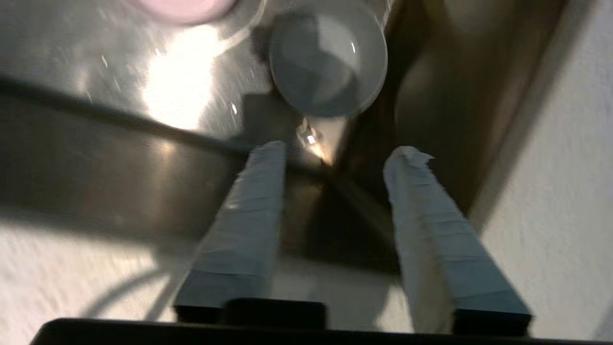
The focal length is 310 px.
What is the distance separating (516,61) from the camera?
19.8 cm

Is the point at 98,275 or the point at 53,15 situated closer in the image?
the point at 98,275

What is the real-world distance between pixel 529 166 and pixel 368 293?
4.94 inches

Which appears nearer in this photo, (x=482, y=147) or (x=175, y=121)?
(x=482, y=147)

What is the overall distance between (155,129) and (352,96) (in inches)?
8.34

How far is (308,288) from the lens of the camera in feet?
0.585

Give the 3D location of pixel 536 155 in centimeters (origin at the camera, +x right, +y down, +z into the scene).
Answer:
(13.9, -1.1, 18.7)

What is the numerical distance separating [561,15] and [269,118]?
26.1cm

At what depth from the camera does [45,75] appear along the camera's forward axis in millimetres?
295

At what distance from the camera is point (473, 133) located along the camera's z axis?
8.42 inches

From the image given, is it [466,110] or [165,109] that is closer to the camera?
[466,110]

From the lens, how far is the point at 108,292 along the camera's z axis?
14.4 centimetres

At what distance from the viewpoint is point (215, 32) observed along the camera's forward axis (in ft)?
1.074

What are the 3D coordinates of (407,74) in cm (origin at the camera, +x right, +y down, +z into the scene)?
(9.8, -9.8, 30.5)

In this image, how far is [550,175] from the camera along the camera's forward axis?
0.192 m

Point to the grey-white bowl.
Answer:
[327, 72]

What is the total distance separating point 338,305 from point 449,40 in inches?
9.10

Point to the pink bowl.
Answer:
[182,5]

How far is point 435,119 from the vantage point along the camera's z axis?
10.16 inches
